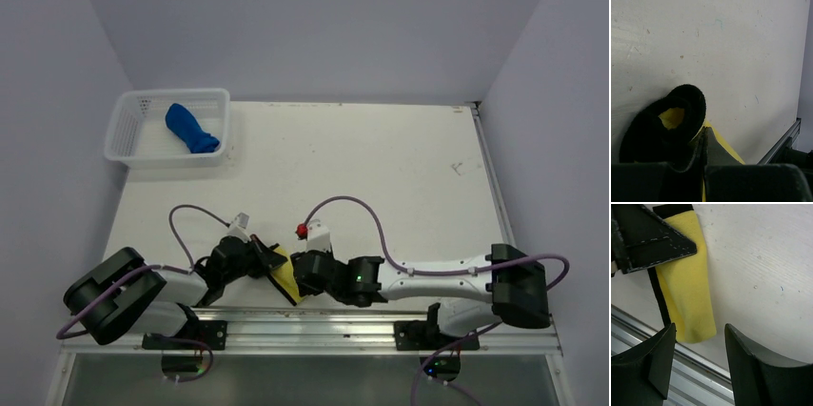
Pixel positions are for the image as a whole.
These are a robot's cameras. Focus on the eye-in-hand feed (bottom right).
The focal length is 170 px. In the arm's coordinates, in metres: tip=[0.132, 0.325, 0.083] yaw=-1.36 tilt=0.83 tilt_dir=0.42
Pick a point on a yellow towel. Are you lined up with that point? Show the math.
Yellow towel: at (687, 292)
Where the gripper would land, going straight down: (708, 320)
Error right in the image ≈ -0.023 m
Error up in the image ≈ 0.032 m
Image right, in the arm's axes = (cos(yaw), sin(yaw)) = (cos(-1.36), sin(-1.36)) = (0.209, -0.978)
Image up, in the arm's axes = (-sin(yaw), cos(yaw)) = (0.978, 0.209)
Move = error right × image right + error up × image up = -0.023 × (0.209, -0.978) + 0.032 × (0.978, 0.209) = (0.026, 0.029) m
Goal = tip + move = (0.132, 0.325) + (0.026, 0.029) = (0.158, 0.354) m
Length of the move = √(0.026² + 0.029²) = 0.039 m
Lined up (within 0.02 m)? 0.039 ≥ 0.02, so no
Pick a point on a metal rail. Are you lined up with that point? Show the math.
Metal rail: at (626, 330)
Where the gripper would land, going straight down: (708, 320)
Error right in the image ≈ -0.129 m
Error up in the image ≈ -0.024 m
Image right, in the arm's axes = (cos(yaw), sin(yaw)) = (cos(-1.36), sin(-1.36)) = (0.209, -0.978)
Image up, in the arm's axes = (-sin(yaw), cos(yaw)) = (0.978, 0.209)
Move = error right × image right + error up × image up = -0.129 × (0.209, -0.978) + (-0.024) × (0.978, 0.209) = (-0.050, 0.121) m
Goal = tip + move = (0.132, 0.325) + (-0.050, 0.121) = (0.082, 0.446) m
Length of the move = √((-0.050)² + 0.121²) = 0.131 m
Lined up (within 0.02 m)? 0.131 ≥ 0.02, so no
